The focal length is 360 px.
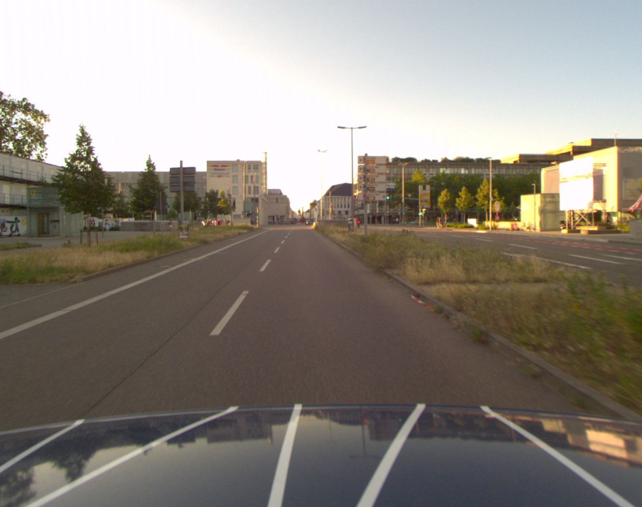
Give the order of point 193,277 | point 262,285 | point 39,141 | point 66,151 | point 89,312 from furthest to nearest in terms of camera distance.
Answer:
point 39,141, point 66,151, point 193,277, point 262,285, point 89,312

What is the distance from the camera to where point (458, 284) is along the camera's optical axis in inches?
311

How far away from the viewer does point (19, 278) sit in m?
9.68

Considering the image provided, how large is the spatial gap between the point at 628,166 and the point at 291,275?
7543 cm

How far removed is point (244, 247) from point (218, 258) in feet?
18.4

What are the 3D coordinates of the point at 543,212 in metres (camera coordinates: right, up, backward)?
(24.07, 4.60, -41.18)

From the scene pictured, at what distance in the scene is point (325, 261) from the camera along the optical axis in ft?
44.5

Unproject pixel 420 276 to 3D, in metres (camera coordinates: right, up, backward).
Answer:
(2.22, -0.50, -8.61)

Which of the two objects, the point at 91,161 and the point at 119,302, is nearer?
the point at 119,302

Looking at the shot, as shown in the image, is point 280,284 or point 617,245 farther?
point 617,245

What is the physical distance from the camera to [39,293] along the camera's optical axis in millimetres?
8727

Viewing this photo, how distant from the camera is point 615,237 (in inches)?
1168

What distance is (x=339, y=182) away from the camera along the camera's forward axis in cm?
2258

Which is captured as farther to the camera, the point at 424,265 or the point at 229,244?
the point at 229,244

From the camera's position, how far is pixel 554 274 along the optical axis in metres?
8.52

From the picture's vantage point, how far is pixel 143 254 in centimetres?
1490

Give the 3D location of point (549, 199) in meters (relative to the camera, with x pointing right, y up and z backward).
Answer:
(24.71, 6.07, -41.09)

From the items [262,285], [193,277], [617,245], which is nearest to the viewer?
[262,285]

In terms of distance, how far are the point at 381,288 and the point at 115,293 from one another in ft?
20.9

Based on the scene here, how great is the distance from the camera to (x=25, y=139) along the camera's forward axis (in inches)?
1808

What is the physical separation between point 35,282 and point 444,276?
34.4 ft

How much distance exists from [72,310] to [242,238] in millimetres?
23797

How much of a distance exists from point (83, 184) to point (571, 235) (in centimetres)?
3583
